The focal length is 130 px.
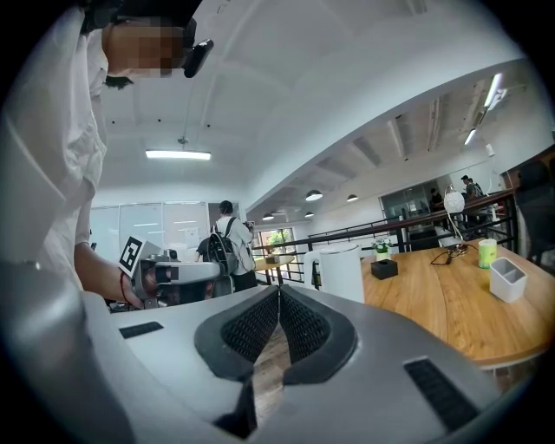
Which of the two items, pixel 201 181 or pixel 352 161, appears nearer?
pixel 201 181

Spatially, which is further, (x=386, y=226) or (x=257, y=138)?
(x=257, y=138)

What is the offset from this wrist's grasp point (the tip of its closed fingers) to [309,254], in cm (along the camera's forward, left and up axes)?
(35.6, -12.1, -6.8)

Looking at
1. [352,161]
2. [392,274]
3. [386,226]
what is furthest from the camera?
[352,161]

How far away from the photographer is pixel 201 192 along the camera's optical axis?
333.0 centimetres

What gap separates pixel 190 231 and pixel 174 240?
0.469 m

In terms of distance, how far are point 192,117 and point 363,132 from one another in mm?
3137

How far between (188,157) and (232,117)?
1.293 metres

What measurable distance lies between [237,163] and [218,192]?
118.6 cm

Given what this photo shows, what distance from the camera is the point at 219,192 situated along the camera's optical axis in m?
3.623

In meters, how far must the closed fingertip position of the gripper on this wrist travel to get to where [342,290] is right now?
0.393

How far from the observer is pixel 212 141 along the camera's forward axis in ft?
9.385

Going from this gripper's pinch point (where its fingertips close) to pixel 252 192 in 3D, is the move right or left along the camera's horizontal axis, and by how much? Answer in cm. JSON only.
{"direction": "left", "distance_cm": 69.5}

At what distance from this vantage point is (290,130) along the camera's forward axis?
2266mm

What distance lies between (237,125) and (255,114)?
50.0cm

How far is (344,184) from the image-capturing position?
6.670 meters

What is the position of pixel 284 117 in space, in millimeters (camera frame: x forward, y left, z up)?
(2341, -132, 2191)

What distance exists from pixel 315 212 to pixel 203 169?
650.4 cm

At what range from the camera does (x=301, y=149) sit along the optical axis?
2.086 meters

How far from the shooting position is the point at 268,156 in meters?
2.904

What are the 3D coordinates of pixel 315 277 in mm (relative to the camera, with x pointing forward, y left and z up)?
(2121, -647, -964)

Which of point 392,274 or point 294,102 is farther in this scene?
point 294,102

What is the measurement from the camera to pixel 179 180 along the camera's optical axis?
3010 millimetres

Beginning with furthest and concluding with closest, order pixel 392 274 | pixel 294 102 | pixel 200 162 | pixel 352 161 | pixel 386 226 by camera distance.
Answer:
pixel 352 161 > pixel 200 162 > pixel 294 102 > pixel 386 226 > pixel 392 274

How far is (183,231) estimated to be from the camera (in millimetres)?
2953

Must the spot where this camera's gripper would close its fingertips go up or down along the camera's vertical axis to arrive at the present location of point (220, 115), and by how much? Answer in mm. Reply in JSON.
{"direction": "up", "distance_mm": 2303}

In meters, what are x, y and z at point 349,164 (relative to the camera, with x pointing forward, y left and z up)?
(5.025, -3.135, 2.482)
